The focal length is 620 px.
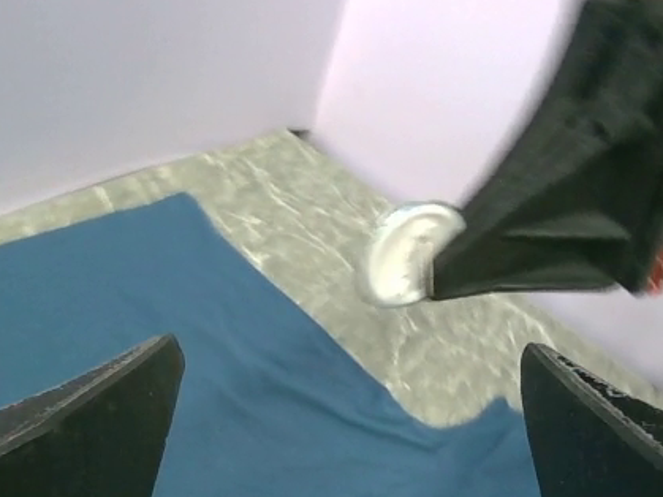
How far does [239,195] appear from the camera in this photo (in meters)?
0.815

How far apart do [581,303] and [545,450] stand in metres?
0.754

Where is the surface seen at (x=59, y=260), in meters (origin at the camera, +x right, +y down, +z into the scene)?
(-0.276, 0.013, 0.647)

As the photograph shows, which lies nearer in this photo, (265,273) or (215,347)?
(215,347)

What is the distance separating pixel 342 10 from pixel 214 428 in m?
0.611

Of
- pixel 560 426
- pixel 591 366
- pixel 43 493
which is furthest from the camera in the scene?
pixel 591 366

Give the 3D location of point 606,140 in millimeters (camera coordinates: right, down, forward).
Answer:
(94, -37, 206)

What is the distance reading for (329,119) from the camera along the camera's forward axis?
976 millimetres

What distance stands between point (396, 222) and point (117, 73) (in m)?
0.570

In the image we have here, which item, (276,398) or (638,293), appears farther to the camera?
(276,398)

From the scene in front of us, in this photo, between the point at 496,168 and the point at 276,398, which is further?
the point at 276,398

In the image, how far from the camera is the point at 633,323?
78.2 cm

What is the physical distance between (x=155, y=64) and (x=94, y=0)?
111 millimetres

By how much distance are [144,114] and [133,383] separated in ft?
2.227

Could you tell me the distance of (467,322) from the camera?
0.746m

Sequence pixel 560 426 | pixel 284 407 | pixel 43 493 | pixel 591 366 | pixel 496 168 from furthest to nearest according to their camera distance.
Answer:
1. pixel 591 366
2. pixel 284 407
3. pixel 496 168
4. pixel 560 426
5. pixel 43 493

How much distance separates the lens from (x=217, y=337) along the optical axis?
24.56 inches

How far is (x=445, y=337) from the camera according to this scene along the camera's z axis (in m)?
0.715

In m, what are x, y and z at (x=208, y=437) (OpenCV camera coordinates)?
(-0.106, 0.164, 0.535)

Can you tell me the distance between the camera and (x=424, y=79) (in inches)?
33.34

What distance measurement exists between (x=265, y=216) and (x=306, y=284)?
12.5cm

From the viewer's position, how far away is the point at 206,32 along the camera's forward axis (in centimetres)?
74.0

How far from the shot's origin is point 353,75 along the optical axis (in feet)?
3.007
